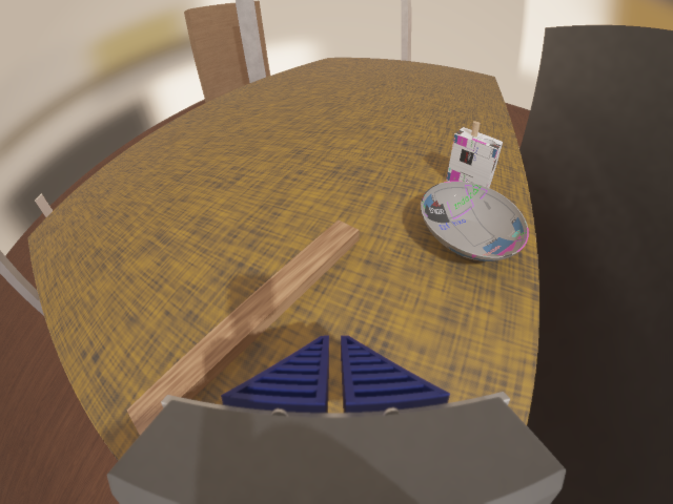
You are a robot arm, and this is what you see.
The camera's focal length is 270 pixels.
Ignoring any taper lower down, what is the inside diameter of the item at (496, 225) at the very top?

~0.123 meters

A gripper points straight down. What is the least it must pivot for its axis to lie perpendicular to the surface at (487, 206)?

~45 degrees

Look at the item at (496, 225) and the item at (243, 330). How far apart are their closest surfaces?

~0.069 meters

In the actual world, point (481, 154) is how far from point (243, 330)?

~0.344 meters

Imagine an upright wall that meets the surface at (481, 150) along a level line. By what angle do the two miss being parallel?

~1 degree

